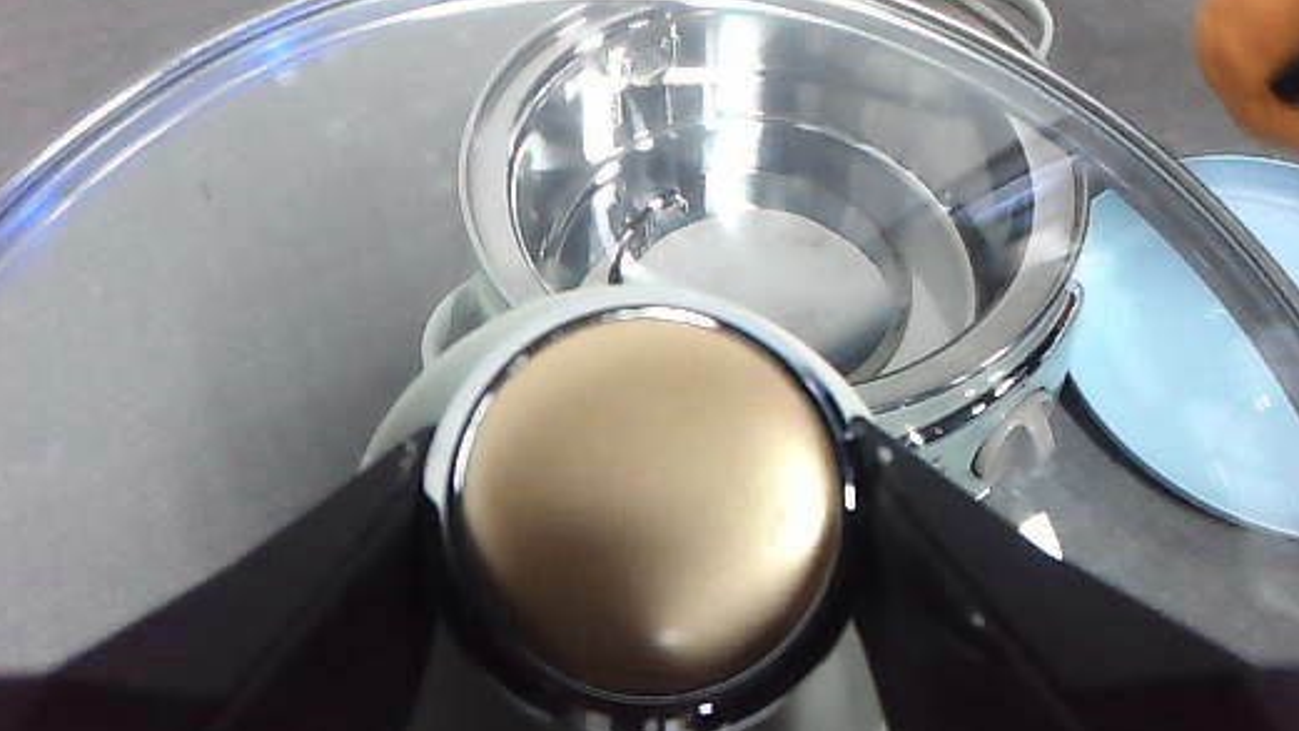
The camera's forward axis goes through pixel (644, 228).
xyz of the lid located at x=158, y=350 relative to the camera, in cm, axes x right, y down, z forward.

(-23.8, 6.0, 55.7)

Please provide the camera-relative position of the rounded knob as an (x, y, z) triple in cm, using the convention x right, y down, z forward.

(0.1, 2.4, 10.7)

